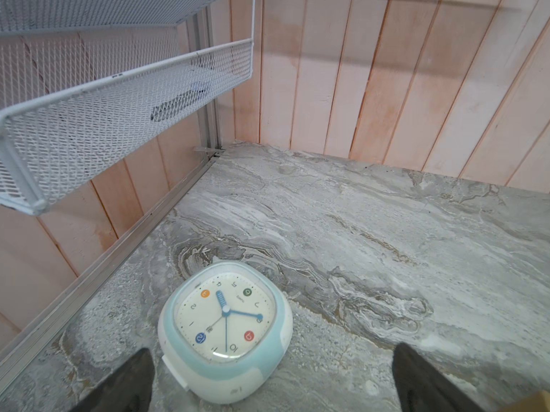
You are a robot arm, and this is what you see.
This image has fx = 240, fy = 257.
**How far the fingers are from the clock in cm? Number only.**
10.2

